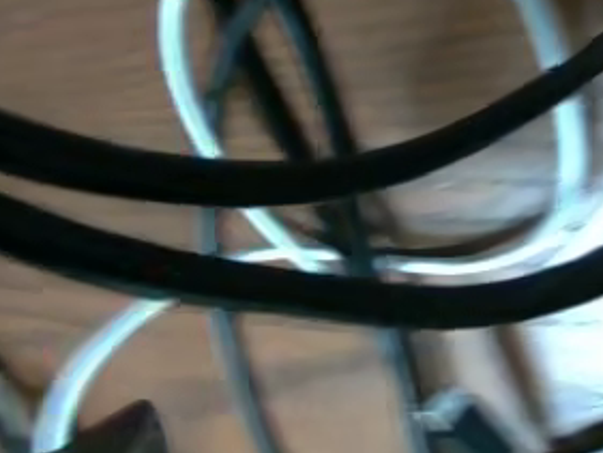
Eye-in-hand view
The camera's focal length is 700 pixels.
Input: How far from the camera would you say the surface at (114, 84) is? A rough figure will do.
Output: 18 cm
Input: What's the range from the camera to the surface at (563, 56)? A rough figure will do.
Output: 11 cm
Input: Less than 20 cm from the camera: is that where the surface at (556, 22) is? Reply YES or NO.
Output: YES
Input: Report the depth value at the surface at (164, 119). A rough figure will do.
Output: 17 cm
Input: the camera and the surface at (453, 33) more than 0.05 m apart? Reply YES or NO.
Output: YES
